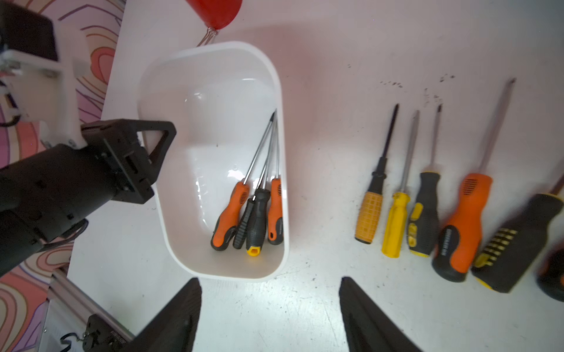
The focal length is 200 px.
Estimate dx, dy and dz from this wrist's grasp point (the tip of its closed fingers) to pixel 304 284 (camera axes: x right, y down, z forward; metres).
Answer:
(0.038, 0.087, 0.172)

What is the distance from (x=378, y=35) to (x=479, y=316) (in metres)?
0.323

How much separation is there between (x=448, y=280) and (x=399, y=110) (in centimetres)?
18.1

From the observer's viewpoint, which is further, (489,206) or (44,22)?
(489,206)

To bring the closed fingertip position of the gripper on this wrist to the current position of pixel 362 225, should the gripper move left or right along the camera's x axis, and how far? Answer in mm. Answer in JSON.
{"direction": "right", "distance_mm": 100}

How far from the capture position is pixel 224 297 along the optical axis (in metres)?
0.311

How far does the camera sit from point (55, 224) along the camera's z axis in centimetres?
14.8

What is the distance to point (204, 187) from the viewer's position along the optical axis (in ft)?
1.002

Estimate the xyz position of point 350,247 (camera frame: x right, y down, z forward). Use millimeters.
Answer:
(96, 85, 250)

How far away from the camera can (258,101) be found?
0.268 meters

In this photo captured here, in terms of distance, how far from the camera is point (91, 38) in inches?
20.82

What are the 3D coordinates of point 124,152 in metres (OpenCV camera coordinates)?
(-0.132, -0.019, 0.172)

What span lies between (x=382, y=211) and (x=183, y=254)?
0.879 feet

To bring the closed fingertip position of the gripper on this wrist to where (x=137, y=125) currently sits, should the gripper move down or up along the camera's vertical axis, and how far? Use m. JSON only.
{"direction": "up", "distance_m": 0.099}

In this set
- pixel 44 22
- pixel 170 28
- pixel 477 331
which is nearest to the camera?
pixel 44 22

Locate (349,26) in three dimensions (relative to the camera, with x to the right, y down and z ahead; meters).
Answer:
(0.107, -0.201, 0.284)

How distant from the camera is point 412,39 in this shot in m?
0.251

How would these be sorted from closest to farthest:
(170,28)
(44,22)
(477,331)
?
(44,22), (477,331), (170,28)

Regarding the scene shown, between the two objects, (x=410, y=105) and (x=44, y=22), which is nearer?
(x=44, y=22)

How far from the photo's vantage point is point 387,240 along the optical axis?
0.224m

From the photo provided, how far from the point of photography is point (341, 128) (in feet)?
0.889

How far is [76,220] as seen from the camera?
161mm

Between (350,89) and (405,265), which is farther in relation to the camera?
(350,89)

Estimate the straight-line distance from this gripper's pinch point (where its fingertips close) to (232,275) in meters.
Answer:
0.178

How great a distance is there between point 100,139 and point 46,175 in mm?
41

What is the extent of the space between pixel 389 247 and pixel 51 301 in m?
0.765

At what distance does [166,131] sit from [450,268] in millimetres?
335
